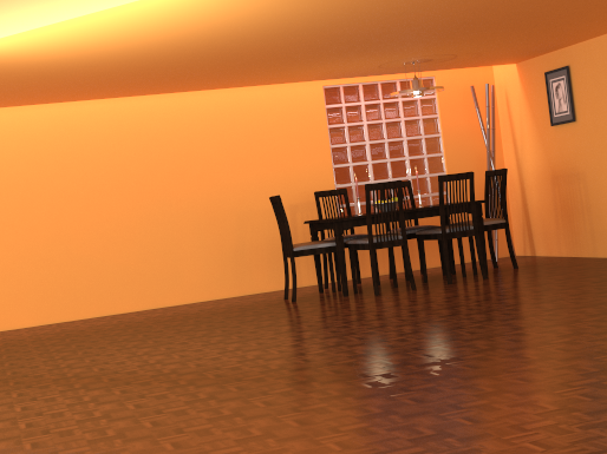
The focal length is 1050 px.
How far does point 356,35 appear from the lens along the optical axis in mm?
6486

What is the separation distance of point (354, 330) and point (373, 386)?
1.70 meters

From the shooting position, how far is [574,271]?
24.5 ft

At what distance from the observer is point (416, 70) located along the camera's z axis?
8.76 meters

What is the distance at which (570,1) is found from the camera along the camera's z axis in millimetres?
6170

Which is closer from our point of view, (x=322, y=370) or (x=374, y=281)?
(x=322, y=370)

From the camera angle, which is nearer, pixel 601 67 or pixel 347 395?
pixel 347 395

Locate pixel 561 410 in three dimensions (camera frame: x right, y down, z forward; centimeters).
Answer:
(78, 56, 320)

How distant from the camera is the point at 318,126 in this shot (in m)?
9.11

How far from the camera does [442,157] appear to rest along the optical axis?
9.47m

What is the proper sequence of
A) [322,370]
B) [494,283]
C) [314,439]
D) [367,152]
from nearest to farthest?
1. [314,439]
2. [322,370]
3. [494,283]
4. [367,152]

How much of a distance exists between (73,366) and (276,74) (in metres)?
3.16

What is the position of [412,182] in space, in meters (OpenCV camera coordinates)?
(0.98, -0.40, 9.38)

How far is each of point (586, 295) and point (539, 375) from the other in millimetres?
2341

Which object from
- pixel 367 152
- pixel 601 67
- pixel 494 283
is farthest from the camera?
pixel 367 152

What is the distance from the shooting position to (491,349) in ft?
14.8

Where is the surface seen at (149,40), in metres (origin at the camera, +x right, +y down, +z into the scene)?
(-0.85, -1.03, 5.75)

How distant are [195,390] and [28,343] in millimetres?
3060

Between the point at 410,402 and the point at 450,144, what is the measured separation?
611cm

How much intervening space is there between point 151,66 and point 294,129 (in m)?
2.49

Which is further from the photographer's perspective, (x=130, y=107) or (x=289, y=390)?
(x=130, y=107)

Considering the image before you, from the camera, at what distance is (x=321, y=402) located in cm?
379

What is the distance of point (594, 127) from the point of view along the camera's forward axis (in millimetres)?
8200
